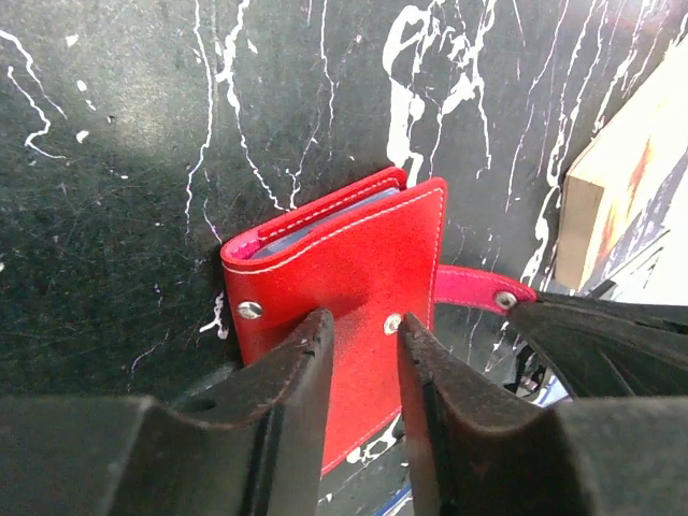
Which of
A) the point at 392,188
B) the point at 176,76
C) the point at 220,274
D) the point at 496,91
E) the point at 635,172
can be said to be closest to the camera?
the point at 176,76

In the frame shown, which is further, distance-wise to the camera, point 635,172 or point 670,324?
point 635,172

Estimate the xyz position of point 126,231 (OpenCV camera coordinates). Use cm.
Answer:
(-4.8, -0.6, 10.5)

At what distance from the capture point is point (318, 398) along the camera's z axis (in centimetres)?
12.8

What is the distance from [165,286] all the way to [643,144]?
298 mm

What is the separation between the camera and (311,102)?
124 millimetres

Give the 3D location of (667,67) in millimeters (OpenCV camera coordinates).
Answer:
(221, -131, 304)

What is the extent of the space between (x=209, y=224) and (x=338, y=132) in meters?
0.045

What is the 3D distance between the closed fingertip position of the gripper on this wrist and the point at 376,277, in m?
0.015

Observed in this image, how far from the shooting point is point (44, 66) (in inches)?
3.28

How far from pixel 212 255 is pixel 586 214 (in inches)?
9.37

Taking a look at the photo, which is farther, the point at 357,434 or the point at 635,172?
the point at 635,172

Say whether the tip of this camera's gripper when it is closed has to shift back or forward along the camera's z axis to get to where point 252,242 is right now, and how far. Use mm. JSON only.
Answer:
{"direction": "back", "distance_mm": 22}

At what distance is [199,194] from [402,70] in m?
0.074

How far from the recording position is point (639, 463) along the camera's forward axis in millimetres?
30

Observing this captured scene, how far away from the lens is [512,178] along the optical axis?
224 mm

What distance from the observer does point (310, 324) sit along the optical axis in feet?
0.424

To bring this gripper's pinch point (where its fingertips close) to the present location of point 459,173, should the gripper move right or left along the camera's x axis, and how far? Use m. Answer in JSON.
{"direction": "right", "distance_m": 0.042}

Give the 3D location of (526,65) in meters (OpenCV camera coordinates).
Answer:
(0.076, -0.080, 0.189)

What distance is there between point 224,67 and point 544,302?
147mm

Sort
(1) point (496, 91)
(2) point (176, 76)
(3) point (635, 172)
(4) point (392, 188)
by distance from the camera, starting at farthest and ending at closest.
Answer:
(3) point (635, 172), (1) point (496, 91), (4) point (392, 188), (2) point (176, 76)

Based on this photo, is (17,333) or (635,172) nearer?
(17,333)

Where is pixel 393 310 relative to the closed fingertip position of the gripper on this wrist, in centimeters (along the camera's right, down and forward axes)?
(1.3, 0.0, 2.1)

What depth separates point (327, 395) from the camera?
148mm

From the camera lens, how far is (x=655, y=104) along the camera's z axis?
0.286 m

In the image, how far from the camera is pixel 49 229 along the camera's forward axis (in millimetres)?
95

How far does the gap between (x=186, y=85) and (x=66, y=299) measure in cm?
5.3
